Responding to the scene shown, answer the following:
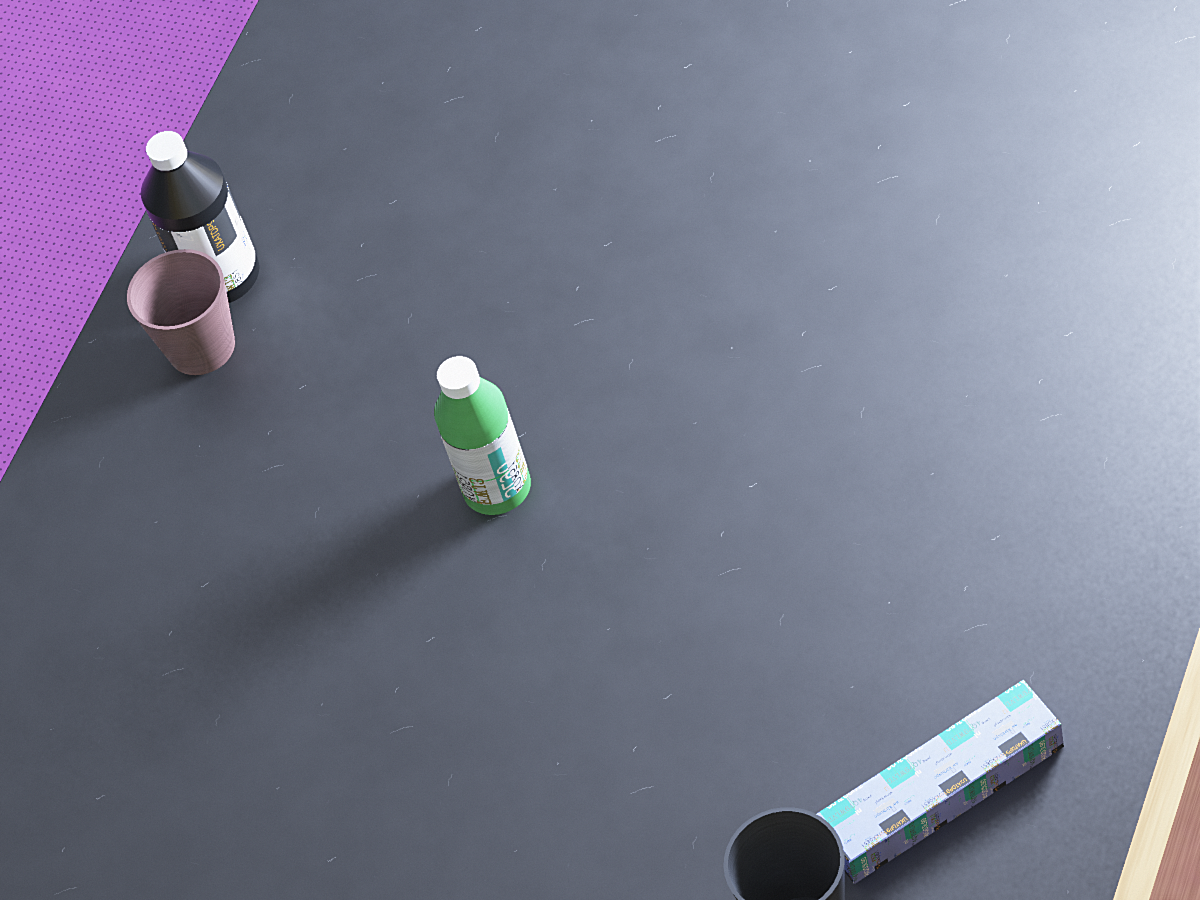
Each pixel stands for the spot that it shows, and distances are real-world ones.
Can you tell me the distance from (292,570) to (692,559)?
0.318m

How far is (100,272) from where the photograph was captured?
12.218 feet

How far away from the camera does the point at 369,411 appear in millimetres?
2755

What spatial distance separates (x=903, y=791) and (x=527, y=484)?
42.4 centimetres

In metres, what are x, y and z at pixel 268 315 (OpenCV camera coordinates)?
(-0.275, -0.112, 2.829)

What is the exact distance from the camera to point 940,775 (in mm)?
2439

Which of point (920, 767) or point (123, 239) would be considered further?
point (123, 239)

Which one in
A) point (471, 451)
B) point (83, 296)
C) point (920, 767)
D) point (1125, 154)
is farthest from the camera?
point (83, 296)

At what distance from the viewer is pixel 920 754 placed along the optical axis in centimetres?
245.1

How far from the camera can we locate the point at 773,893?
2.424 metres

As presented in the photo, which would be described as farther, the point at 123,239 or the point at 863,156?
the point at 123,239

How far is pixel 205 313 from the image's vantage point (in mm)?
2737

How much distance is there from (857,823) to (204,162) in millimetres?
781

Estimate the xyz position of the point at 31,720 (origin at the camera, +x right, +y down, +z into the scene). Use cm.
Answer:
(-44.0, 21.0, 264.1)

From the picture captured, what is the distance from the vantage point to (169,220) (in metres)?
2.752

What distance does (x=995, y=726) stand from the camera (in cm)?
245.4

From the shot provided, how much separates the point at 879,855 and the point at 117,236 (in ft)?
5.234

